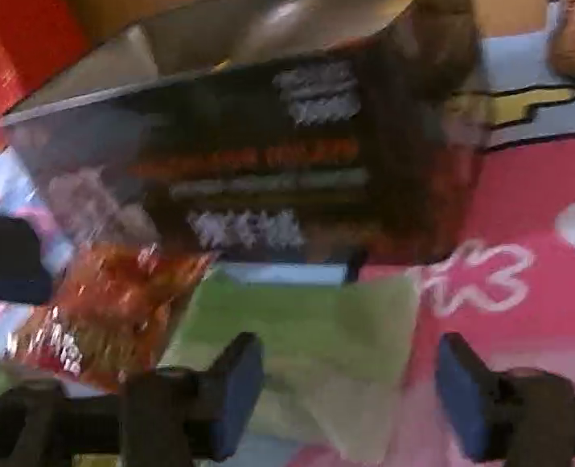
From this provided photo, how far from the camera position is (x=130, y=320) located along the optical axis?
237 millimetres

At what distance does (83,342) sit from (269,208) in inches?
3.79

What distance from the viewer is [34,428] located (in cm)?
7.6

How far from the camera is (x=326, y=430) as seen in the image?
0.534 ft

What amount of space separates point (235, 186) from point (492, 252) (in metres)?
0.10

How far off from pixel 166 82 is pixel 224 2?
0.448 feet

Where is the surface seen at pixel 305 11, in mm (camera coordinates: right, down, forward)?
(8, -114, 293)

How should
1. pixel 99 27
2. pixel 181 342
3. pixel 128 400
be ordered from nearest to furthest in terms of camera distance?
1. pixel 128 400
2. pixel 181 342
3. pixel 99 27

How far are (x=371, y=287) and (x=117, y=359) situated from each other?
0.331 feet

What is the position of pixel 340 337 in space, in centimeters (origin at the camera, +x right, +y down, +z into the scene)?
(1.7, 3.3, 18.9)

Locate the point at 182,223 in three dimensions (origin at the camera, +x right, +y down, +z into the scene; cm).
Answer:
(-4.5, -0.4, 25.5)

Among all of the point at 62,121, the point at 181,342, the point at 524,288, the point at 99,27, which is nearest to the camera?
the point at 524,288

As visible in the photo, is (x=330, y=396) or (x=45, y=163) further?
(x=45, y=163)

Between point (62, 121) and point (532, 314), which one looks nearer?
point (532, 314)

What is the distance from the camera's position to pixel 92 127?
24.4 centimetres

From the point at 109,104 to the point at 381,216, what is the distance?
4.58 inches

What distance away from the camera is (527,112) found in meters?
0.26

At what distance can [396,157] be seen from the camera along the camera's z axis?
19.0 centimetres

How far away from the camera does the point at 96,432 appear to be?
84mm

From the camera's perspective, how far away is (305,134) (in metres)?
0.20

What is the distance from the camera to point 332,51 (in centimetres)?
17.2

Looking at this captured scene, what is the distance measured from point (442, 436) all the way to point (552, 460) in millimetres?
85

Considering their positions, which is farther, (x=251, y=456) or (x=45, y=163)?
(x=45, y=163)
